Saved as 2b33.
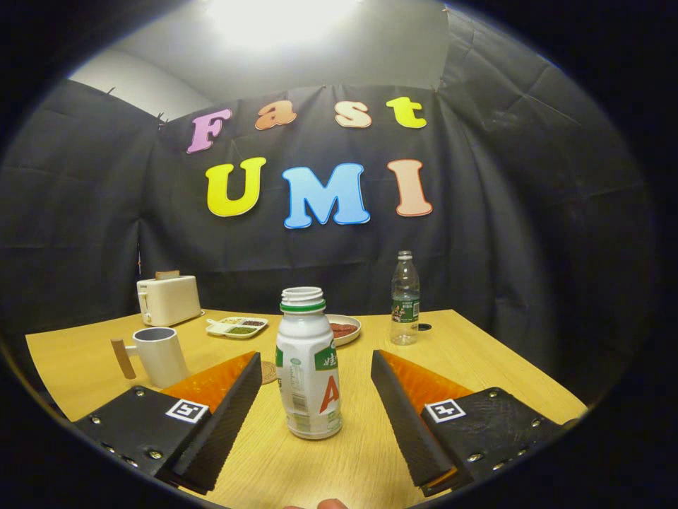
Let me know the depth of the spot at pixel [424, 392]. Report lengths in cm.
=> Approximately 8.9 centimetres
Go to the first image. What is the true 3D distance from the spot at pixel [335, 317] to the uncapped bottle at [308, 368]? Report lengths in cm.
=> Approximately 40.9 centimetres
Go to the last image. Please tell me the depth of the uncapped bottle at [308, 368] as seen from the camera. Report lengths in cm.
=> Approximately 16.7 centimetres
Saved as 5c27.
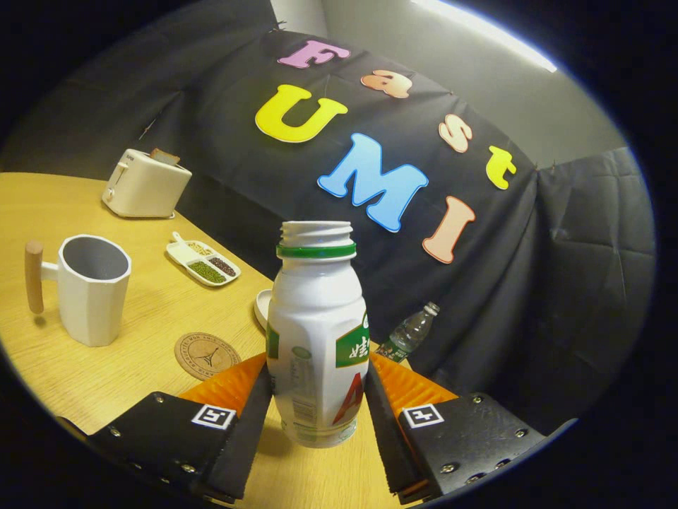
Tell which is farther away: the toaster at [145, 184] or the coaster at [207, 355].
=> The toaster
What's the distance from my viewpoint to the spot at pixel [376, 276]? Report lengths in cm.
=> Approximately 84.1 centimetres
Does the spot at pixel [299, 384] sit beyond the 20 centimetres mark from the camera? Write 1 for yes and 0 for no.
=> 0
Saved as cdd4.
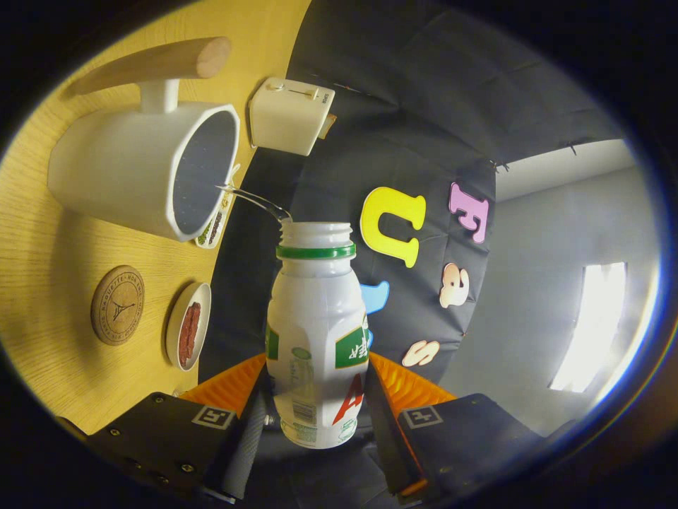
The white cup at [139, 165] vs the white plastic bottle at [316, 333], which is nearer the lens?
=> The white cup
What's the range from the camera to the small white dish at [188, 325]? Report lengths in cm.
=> Approximately 31.1 centimetres
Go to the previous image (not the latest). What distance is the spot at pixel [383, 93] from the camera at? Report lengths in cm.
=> Approximately 79.2 centimetres
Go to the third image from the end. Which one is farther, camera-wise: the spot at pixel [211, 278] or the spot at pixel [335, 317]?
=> The spot at pixel [211, 278]
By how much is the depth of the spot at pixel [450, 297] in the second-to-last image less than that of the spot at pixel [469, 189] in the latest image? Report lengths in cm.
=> 36.5 centimetres
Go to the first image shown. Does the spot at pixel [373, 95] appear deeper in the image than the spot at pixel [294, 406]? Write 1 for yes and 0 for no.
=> 1
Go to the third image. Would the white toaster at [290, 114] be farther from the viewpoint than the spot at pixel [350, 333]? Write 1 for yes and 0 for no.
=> 1
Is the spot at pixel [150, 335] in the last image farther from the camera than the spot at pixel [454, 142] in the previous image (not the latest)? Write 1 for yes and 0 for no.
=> 0
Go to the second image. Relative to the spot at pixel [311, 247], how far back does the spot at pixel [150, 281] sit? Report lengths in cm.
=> Approximately 18.5 centimetres
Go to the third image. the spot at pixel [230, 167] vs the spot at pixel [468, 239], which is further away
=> The spot at pixel [468, 239]
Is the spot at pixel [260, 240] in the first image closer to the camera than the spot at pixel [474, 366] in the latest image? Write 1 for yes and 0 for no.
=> 1
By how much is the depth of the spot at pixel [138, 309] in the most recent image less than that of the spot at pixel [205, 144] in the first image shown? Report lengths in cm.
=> 88.6 centimetres
